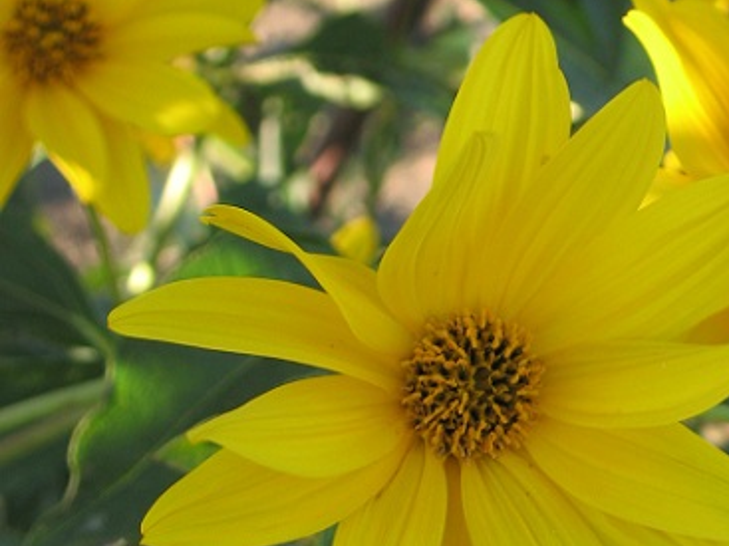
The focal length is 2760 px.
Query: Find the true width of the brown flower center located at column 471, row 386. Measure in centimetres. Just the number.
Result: 1.6
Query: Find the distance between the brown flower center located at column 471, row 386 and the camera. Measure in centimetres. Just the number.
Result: 32.6
